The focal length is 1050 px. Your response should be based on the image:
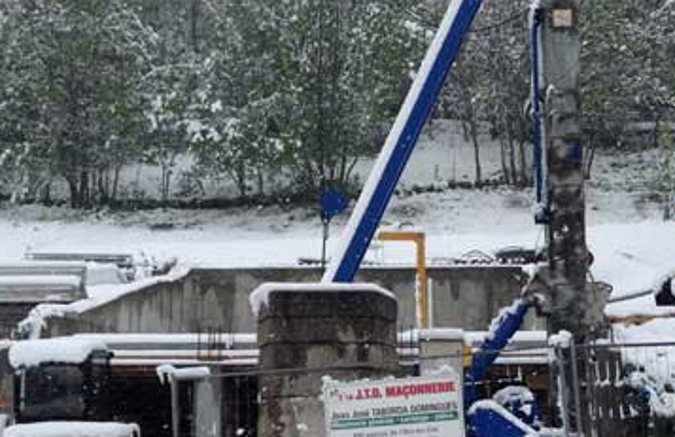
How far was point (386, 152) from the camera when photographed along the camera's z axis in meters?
11.3

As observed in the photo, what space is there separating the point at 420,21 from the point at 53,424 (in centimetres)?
2986

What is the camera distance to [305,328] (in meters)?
10.1

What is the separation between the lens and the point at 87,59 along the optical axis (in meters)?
38.3

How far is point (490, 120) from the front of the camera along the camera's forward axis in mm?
44396

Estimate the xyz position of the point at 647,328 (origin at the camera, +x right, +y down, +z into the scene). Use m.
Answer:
(4.64, 1.64, 15.64)

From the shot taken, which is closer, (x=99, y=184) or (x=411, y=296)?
(x=411, y=296)

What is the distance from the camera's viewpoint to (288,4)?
123ft

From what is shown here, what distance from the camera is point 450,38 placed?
37.0 ft

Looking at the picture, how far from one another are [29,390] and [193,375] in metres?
2.87

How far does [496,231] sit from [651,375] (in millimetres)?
20101

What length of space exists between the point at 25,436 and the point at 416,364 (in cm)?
448

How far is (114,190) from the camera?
4107 centimetres

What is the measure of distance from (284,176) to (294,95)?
171 inches

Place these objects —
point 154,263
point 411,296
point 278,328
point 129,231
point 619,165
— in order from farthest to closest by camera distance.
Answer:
point 619,165 → point 129,231 → point 154,263 → point 411,296 → point 278,328

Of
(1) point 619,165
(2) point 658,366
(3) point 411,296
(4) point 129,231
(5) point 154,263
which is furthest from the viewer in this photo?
(1) point 619,165

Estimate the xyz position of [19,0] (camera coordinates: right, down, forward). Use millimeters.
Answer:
(-11705, -8006, 39017)

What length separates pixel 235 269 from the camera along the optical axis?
2063cm

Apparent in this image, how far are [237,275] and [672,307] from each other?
8.32 metres

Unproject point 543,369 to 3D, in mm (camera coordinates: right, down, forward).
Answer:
(2995, 2198, 15195)

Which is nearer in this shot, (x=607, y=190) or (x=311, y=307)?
(x=311, y=307)

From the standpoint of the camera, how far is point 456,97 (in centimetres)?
4434

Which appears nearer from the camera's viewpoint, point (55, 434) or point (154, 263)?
point (55, 434)
